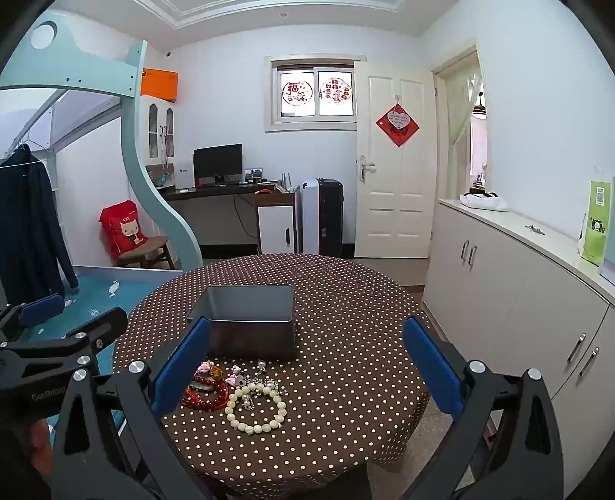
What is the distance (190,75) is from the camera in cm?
179.8

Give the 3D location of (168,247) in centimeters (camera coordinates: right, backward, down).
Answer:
(-128.8, -192.6, -2.6)

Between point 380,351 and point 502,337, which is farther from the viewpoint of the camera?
point 502,337

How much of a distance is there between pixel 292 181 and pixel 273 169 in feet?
0.721

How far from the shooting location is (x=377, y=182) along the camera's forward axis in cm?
212.5

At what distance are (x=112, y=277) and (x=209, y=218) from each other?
4.911 feet

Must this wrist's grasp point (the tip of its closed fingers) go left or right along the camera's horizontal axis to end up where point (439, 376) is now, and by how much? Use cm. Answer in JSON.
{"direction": "right", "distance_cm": 5.0}

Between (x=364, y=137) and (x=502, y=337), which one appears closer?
(x=502, y=337)

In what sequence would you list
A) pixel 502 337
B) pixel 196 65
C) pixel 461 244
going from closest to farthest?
pixel 502 337 → pixel 461 244 → pixel 196 65

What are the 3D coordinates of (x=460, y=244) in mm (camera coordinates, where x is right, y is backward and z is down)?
(773, -1019, -32)

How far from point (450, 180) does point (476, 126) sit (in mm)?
2941

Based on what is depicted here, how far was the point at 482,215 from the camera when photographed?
0.865 m

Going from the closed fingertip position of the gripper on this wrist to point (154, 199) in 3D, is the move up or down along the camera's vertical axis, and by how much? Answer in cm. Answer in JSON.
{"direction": "up", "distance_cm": 25.5}

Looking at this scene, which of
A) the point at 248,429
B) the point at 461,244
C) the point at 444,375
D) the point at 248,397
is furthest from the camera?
the point at 461,244

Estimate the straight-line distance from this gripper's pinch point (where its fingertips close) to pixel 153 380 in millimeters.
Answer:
88

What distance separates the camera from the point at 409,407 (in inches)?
8.36

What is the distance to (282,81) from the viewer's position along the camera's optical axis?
2.020 m

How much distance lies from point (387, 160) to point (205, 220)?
1.980 metres

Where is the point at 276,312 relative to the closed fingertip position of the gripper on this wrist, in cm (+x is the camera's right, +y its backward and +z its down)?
(-5.2, -25.1, 6.5)

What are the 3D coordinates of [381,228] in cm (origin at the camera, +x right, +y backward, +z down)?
(73.7, -228.2, -21.9)

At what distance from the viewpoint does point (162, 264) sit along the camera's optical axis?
1864mm

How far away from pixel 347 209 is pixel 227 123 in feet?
4.915

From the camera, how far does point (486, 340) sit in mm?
754

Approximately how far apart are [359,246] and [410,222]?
589mm

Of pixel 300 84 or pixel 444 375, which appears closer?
pixel 444 375

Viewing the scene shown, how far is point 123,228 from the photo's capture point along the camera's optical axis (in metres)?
1.480

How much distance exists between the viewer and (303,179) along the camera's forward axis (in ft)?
7.290
